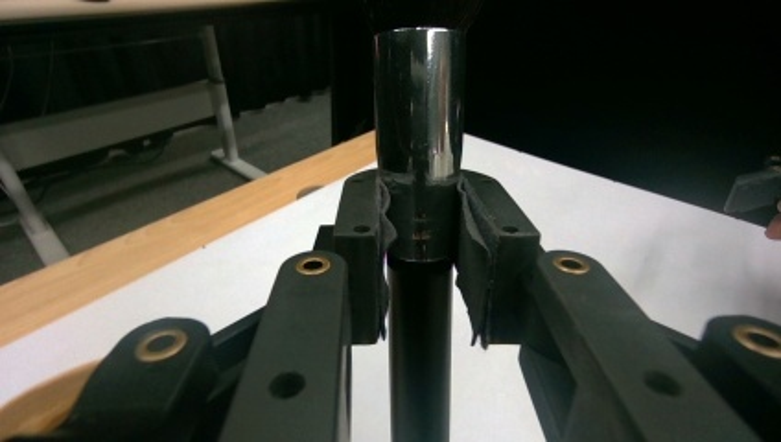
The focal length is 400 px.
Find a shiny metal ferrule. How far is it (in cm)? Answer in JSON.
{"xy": [419, 52], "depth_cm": 8.6}
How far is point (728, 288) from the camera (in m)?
0.35
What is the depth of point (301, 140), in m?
2.14
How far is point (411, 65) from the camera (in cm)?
8.6
